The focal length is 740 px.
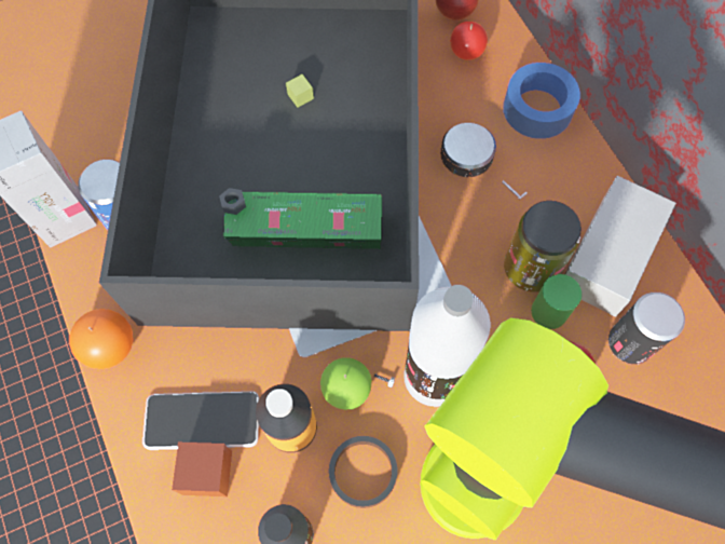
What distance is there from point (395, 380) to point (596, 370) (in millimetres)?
490

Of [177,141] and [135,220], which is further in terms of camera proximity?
[177,141]

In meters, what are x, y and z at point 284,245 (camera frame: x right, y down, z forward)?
(-0.118, -0.040, 1.119)

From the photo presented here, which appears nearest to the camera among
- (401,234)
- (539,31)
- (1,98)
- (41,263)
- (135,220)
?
(135,220)

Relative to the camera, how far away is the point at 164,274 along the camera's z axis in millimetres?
1116

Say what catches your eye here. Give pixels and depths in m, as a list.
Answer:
- box (30, 178): 0.988 m
- can (646, 328): 0.951 m
- cube (202, 470): 0.950 m
- phone (201, 419): 1.027 m

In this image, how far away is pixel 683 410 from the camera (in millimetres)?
1032

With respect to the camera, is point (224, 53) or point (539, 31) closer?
point (224, 53)

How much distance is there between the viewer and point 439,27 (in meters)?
1.293

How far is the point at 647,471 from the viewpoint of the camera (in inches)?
23.29

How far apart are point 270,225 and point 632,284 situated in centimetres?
51.6

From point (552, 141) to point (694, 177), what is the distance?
22.0cm

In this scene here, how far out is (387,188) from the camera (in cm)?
116.9

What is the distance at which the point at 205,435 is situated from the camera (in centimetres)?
101.8

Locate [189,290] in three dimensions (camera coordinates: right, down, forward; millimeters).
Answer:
(-221, 24, 950)

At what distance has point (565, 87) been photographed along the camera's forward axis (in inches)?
46.78

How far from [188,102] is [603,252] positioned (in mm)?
704

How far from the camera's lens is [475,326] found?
80.5cm
